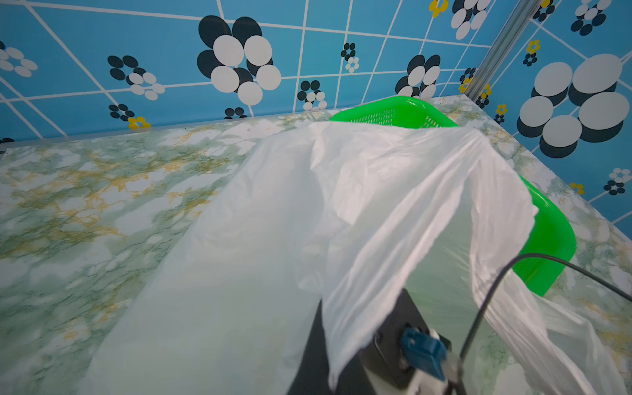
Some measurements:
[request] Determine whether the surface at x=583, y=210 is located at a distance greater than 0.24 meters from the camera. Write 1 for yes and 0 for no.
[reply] 1
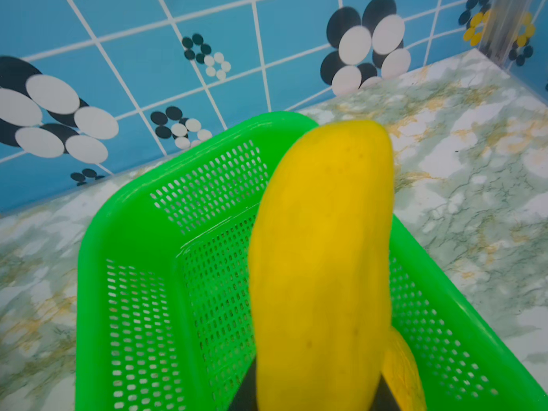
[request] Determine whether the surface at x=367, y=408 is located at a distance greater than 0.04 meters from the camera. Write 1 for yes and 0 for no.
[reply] 1
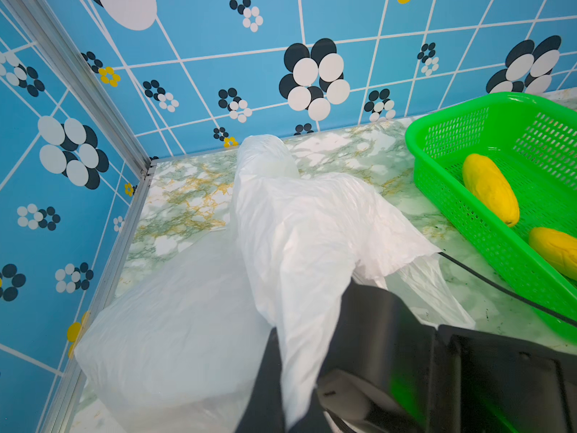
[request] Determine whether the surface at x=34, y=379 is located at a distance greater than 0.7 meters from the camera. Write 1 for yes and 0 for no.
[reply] 0
